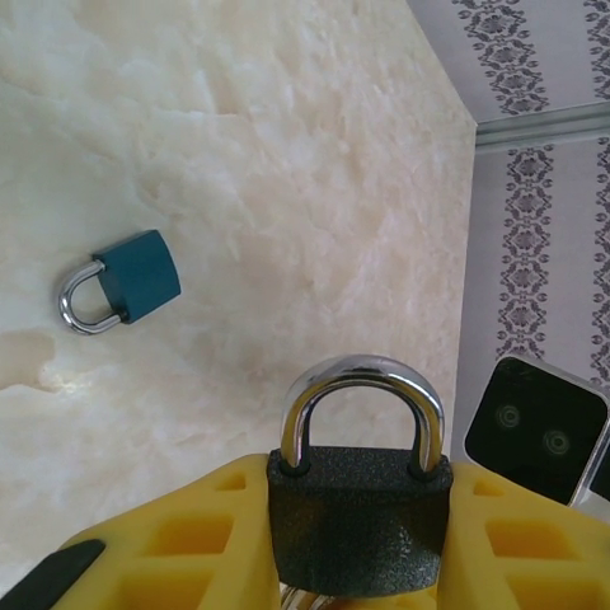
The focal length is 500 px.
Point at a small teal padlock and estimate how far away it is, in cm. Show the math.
Pixel: (136, 272)
Opposite edges: (60, 311), (173, 261)
Size in pixels = sqrt((173 - 60)^2 + (311 - 261)^2) = 124 px
True size: about 5.9 cm
Depth = focal length * true size / size in pixels = 500 * 5.9 / 124 = 23.8 cm
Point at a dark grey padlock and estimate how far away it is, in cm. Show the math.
Pixel: (359, 515)
Opposite edges: (267, 476), (451, 476)
Size in pixels = 451 - 267 = 184 px
True size: about 3.1 cm
Depth = focal length * true size / size in pixels = 500 * 3.1 / 184 = 8.4 cm
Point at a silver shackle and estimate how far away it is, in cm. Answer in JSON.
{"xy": [347, 371], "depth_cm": 7.8}
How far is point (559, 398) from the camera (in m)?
0.168
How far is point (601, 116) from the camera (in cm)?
73.1
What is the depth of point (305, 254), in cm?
39.0
